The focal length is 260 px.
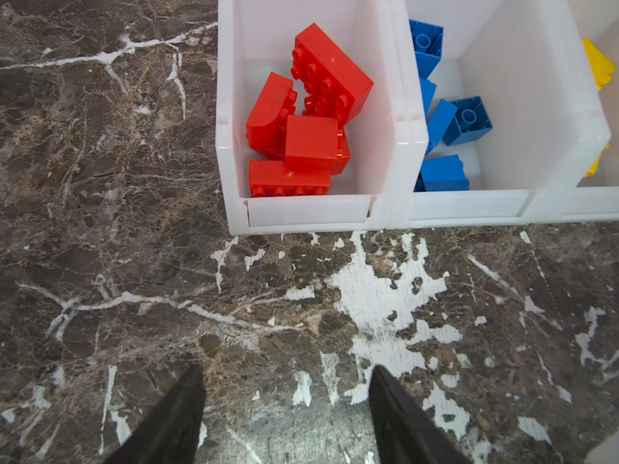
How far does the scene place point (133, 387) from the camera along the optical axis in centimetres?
18.7

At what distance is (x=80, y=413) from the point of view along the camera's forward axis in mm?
179

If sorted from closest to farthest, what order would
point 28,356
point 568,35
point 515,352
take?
point 28,356, point 568,35, point 515,352

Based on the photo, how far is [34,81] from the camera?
0.224m

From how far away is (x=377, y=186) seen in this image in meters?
0.195

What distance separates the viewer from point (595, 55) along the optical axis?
0.860ft

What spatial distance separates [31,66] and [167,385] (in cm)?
30.6

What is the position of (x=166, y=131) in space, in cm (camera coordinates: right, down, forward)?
(-13.4, -8.8, 23.1)

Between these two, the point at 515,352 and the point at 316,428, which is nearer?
the point at 316,428

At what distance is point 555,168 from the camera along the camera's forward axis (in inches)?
7.82

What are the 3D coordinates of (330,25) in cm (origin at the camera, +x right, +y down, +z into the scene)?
(1.8, -16.8, 23.0)

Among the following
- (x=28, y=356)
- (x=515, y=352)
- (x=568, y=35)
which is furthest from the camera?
(x=515, y=352)

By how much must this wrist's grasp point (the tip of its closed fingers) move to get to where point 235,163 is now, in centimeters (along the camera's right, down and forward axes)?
(-3.8, -9.1, 6.7)

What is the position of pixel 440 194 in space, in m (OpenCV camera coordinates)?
(0.095, -0.026, 0.201)

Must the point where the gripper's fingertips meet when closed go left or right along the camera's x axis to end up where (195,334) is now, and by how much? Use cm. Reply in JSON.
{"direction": "left", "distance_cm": 8.1}

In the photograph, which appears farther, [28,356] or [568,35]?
[568,35]

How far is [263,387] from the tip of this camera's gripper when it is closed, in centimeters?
12.6

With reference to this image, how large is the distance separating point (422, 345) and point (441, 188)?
0.124m

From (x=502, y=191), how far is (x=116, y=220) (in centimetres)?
30.9

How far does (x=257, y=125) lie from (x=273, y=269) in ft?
0.352

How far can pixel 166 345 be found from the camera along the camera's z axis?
0.196 meters

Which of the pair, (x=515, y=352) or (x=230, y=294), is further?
(x=515, y=352)

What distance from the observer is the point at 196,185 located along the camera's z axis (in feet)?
0.738

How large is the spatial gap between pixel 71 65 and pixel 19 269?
18.5cm

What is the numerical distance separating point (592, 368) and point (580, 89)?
0.207 m

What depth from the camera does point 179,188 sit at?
0.222 m

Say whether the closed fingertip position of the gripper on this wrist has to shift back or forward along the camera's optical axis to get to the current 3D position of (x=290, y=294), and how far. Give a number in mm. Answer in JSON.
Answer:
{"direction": "forward", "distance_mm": 123}
